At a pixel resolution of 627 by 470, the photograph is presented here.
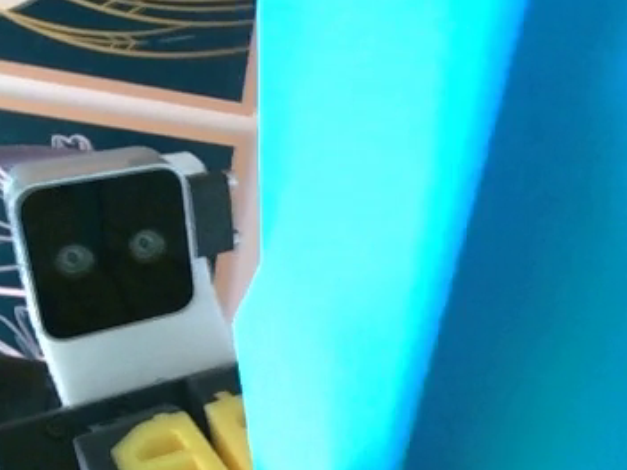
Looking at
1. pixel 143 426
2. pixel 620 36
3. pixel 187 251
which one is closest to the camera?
pixel 620 36

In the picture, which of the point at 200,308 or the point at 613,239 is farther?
the point at 200,308

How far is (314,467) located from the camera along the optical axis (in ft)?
0.324

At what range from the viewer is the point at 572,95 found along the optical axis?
0.066 meters

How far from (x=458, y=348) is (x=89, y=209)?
0.125m

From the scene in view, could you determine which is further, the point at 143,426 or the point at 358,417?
the point at 143,426

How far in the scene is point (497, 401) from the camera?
7.5cm

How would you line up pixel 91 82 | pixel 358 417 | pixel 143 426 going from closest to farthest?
1. pixel 358 417
2. pixel 143 426
3. pixel 91 82

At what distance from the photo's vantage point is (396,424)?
0.253 feet

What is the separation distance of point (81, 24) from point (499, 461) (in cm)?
65.9

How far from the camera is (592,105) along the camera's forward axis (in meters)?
0.065

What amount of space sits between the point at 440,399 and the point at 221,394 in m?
0.108

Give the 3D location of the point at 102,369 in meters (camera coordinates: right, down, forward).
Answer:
(-0.057, 0.036, 0.188)

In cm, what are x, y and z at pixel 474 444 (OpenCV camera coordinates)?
(1.8, 2.4, 7.7)

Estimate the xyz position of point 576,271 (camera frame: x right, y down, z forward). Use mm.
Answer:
(26, 4, 68)

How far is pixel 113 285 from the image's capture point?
18.4 centimetres

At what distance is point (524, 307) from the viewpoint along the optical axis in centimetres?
7.2

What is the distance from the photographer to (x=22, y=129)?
66.3cm

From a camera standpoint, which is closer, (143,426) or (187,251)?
(143,426)

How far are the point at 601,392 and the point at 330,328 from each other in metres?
0.035

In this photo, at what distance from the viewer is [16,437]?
17.1cm

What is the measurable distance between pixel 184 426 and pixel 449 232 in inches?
4.39
